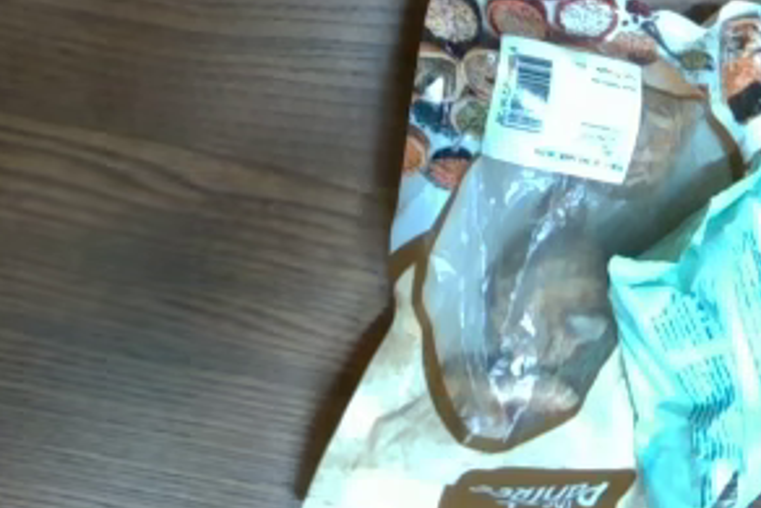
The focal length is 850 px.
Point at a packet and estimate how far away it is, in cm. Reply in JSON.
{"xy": [574, 418], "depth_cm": 29.3}
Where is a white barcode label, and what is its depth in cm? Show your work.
Location: (561, 126)
Opposite edges: (494, 96), (638, 123)
Span in the image = sqrt((638 - 494)^2 + (123 - 96)^2) = 147 px
Actual span ≈ 4.9 cm
Depth = focal length * actual span / span in the image = 850 * 4.9 / 147 = 28.3 cm
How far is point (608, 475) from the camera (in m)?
0.30
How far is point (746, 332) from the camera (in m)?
0.28
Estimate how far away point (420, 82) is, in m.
0.28
